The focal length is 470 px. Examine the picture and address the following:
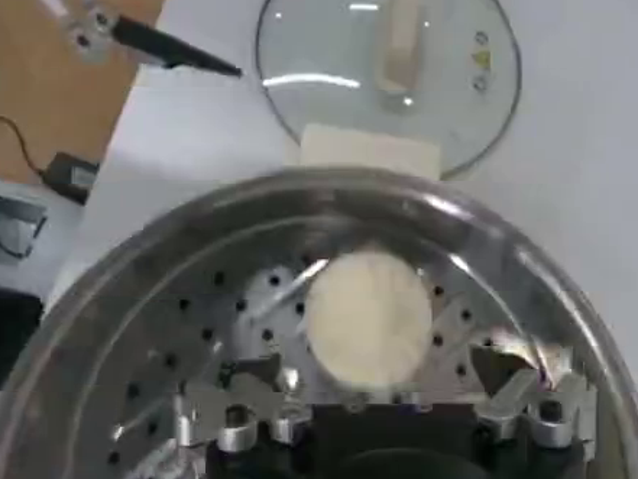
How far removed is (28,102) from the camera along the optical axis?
123.8cm

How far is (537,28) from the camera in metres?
0.52

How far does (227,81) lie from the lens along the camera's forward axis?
1.623 ft

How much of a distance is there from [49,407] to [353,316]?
155 millimetres

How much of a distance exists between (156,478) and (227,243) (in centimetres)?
13.4

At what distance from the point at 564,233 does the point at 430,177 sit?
11.31 inches

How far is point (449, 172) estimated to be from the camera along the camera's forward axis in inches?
18.67

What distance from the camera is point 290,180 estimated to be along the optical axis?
22.9cm

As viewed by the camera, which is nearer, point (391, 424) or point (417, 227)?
point (391, 424)

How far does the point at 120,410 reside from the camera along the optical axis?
266 mm

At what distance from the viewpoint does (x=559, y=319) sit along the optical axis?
0.23 m

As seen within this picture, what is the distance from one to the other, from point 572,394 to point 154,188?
41.3cm

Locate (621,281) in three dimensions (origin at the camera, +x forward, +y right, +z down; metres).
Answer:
(0.453, 0.307, 0.042)

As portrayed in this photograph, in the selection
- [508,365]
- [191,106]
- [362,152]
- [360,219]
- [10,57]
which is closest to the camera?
[508,365]

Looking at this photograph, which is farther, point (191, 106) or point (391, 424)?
point (191, 106)

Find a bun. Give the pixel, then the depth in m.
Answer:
[369, 316], 0.253 m

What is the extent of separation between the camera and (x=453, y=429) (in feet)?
0.40

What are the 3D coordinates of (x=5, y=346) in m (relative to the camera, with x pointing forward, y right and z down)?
(0.843, -0.538, 0.184)
